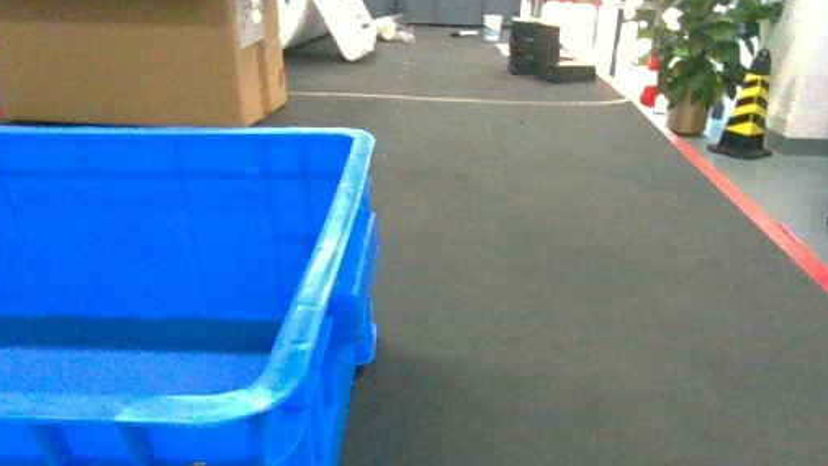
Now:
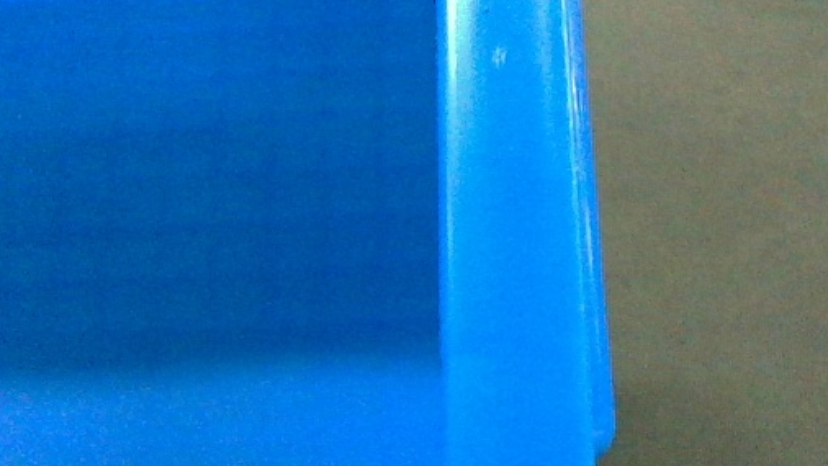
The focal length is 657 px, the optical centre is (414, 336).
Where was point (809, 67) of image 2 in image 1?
[667, 203]
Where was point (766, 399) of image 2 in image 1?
[606, 372]
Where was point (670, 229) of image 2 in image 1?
[548, 281]
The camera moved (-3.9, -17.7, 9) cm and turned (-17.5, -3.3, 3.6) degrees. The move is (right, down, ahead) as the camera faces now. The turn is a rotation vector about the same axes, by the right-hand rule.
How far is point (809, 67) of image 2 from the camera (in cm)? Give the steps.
Match in image 1: (667, 203)
Lens distortion: small
With the camera's turn undone = (667, 203) rotated by (17.5, 3.3, -3.6) degrees = (730, -55)
Parallax in y = -55 - 67 = -122 px
Pixels from centre = -55 - 336 = -391 px
Depth = (focal length * move down - pixels from centre * move ahead) / parallax = (657 * (-17.7) - (-391) * 9) / (-122) = (-11628.9 - (-3519)) / (-122) = -8109.9 / (-122) = 66.5 cm
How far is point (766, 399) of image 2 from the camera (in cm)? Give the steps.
Match in image 1: (606, 372)
Lens distortion: small
With the camera's turn undone = (606, 372) rotated by (17.5, 3.3, -3.6) degrees = (651, 152)
Parallax in y = 152 - 399 = -247 px
Pixels from centre = 152 - 336 = -184 px
Depth = (focal length * move down - pixels from centre * move ahead) / parallax = (657 * (-17.7) - (-184) * 9) / (-247) = (-11628.9 - (-1656)) / (-247) = -9972.9 / (-247) = 40.4 cm
